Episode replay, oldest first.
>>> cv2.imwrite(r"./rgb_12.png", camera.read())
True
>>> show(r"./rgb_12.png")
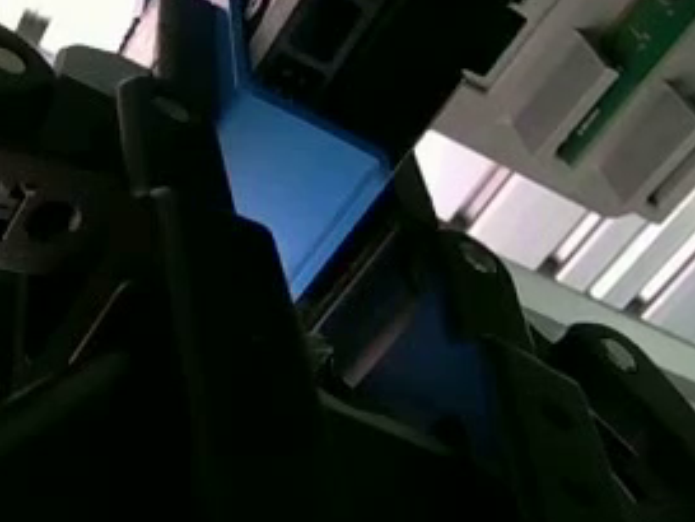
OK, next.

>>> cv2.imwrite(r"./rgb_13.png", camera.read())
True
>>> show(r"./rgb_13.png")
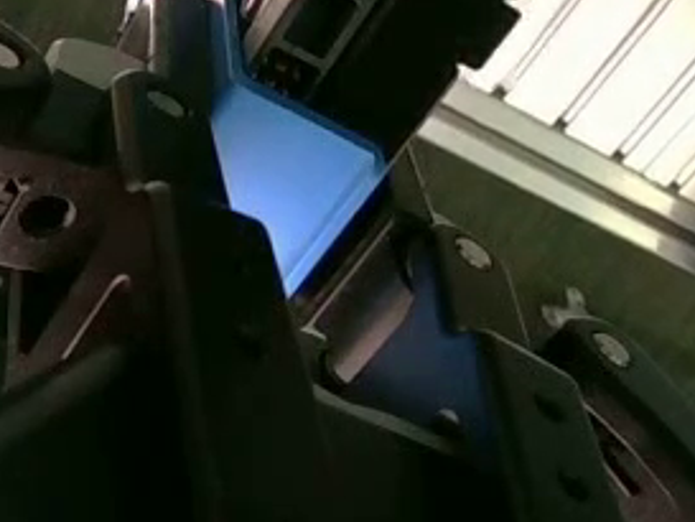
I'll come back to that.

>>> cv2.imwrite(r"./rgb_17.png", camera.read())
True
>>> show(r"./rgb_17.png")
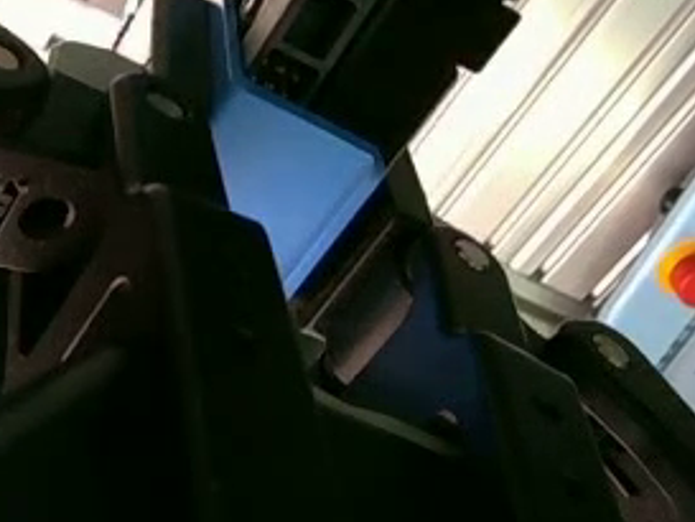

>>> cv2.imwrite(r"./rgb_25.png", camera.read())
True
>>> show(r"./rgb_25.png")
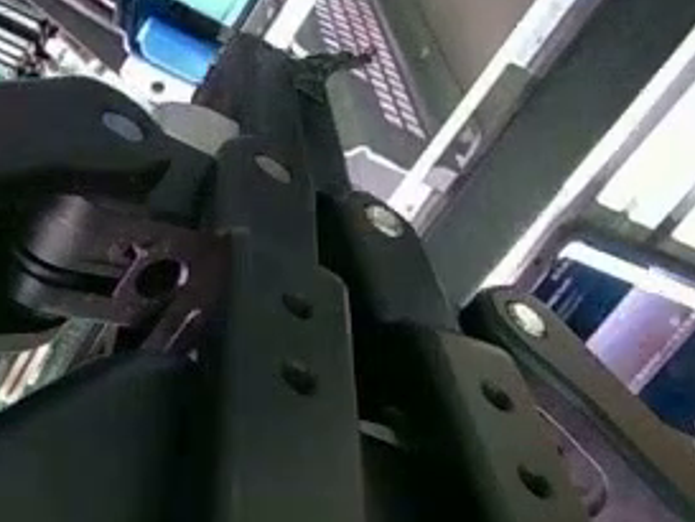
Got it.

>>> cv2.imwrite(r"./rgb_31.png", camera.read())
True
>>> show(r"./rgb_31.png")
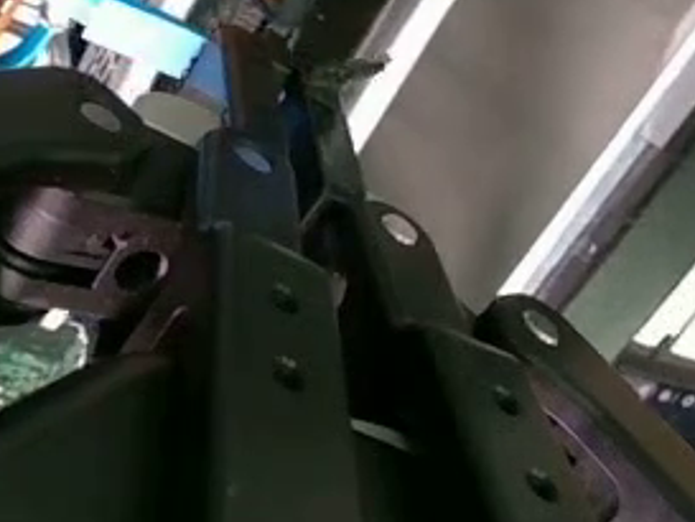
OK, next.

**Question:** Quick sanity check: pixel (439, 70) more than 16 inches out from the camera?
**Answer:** no

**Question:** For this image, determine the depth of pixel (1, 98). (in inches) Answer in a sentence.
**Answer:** The estimated depth of pixel (1, 98) from the camera is 4 inches.

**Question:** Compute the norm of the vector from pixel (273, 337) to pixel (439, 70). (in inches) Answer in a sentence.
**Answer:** The Euclidean distance from pixel (273, 337) to pixel (439, 70) measures 8 inches.

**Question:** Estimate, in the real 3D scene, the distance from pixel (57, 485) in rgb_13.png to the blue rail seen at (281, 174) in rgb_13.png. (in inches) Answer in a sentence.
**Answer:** Measured point to point, pixel (57, 485) in rgb_13.png and the blue rail seen at (281, 174) in rgb_13.png are 3 inches apart.

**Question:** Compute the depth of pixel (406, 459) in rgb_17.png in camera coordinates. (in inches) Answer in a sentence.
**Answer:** Relative to the camera, pixel (406, 459) in rgb_17.png sits at a depth of 4 inches.

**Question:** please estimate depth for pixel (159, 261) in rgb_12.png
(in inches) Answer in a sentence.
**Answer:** The range from the camera to pixel (159, 261) in rgb_12.png is 3 inches.

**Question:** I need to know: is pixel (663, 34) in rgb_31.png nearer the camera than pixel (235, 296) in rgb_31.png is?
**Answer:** no

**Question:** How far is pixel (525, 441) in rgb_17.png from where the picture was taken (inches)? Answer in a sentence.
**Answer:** In camera coordinates, pixel (525, 441) in rgb_17.png has a depth of 4 inches.

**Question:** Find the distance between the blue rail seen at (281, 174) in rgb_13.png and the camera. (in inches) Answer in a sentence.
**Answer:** The depth of the blue rail seen at (281, 174) in rgb_13.png is 5 inches.

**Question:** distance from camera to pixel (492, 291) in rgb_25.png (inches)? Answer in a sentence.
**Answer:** The camera is separated from pixel (492, 291) in rgb_25.png by 5 inches.

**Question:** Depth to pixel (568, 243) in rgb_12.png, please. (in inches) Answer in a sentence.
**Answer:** The range from the camera to pixel (568, 243) in rgb_12.png is 14 inches.

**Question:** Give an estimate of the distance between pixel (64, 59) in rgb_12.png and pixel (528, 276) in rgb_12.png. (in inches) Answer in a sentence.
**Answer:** The 3D distance between pixel (64, 59) in rgb_12.png and pixel (528, 276) in rgb_12.png comes to 11 inches.

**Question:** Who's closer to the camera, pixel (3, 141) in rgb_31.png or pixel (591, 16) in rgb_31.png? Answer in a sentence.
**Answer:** Measured from the camera, the closer of pixel (3, 141) in rgb_31.png and pixel (591, 16) in rgb_31.png is pixel (3, 141) in rgb_31.png.

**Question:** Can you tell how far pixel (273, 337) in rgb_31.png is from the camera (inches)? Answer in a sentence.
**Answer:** Pixel (273, 337) in rgb_31.png appears at a camera distance of 3 inches.

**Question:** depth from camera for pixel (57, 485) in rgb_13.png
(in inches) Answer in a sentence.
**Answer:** Seen from the camera, pixel (57, 485) in rgb_13.png lies at a depth of 3 inches.

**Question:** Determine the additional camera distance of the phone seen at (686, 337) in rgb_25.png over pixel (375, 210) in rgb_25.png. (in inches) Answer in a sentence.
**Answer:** The front-to-back separation from pixel (375, 210) in rgb_25.png back to the phone seen at (686, 337) in rgb_25.png is 13 inches.

